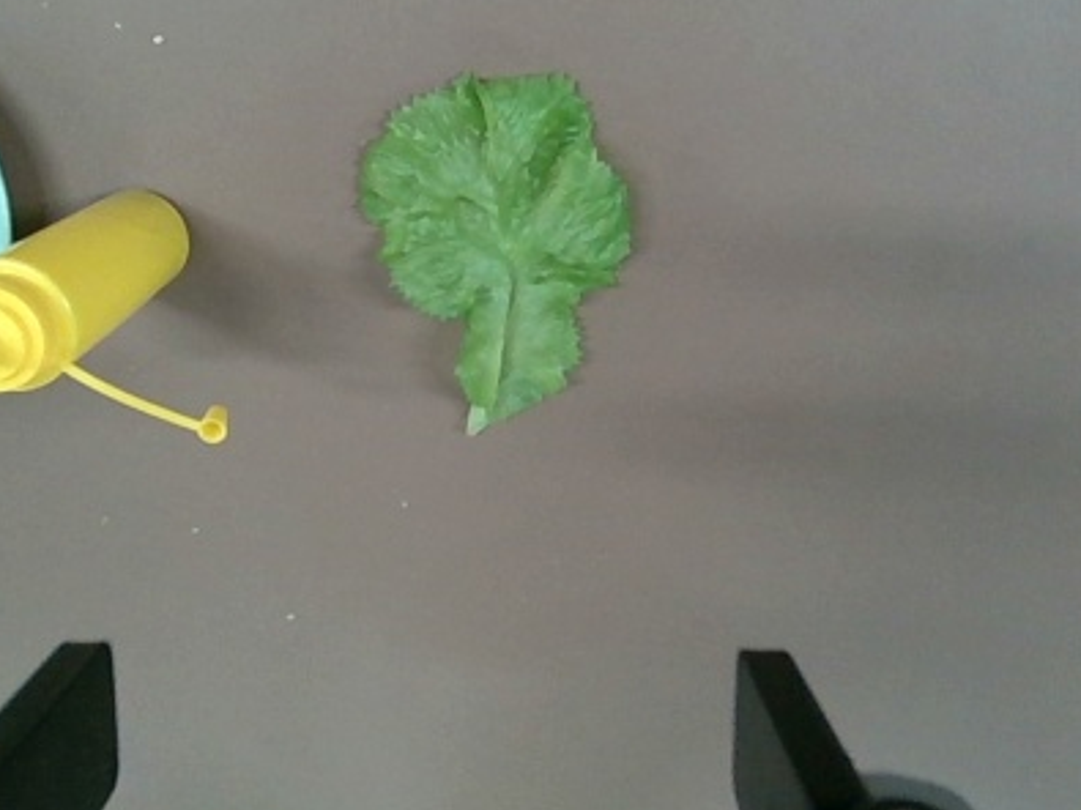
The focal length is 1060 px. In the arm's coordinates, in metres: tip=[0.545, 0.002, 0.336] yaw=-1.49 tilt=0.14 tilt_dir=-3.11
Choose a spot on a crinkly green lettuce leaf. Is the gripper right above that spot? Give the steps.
Crinkly green lettuce leaf: at (488, 190)
Going straight down, the gripper lands at: (477, 239)
Error right in the image ≈ 0.006 m
Error up in the image ≈ 0.022 m
Image right, in the arm's axes = (cos(yaw), sin(yaw)) = (cos(-1.49), sin(-1.49)) = (0.081, -0.997)
Image up, in the arm's axes = (-sin(yaw), cos(yaw)) = (0.997, 0.081)
Move = error right × image right + error up × image up = 0.006 × (0.081, -0.997) + 0.022 × (0.997, 0.081) = (0.022, -0.004) m
Target = tip + move = (0.545, 0.002) + (0.022, -0.004) = (0.567, -0.002) m
Distance to move = √(0.022² + (-0.004)²) = 0.022 m
Lined up (within 0.02 m)? 0.022 ≥ 0.02, so no
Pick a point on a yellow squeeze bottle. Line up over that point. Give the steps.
Yellow squeeze bottle: at (20, 313)
Going straight down, the gripper lands at: (477, 239)
Error right in the image ≈ -0.148 m
Error up in the image ≈ 0.006 m, after correcting for the viewing angle (in raw pixels, the point is below the landing spot)
Image right, in the arm's axes = (cos(yaw), sin(yaw)) = (cos(-1.49), sin(-1.49)) = (0.081, -0.997)
Image up, in the arm's axes = (-sin(yaw), cos(yaw)) = (0.997, 0.081)
Move = error right × image right + error up × image up = -0.148 × (0.081, -0.997) + 0.006 × (0.997, 0.081) = (-0.006, 0.148) m
Target = tip + move = (0.545, 0.002) + (-0.006, 0.148) = (0.539, 0.150) m
Distance to move = √((-0.006)² + 0.148²) = 0.148 m
Lined up already (within 0.02 m)? 0.148 ≥ 0.02, so no
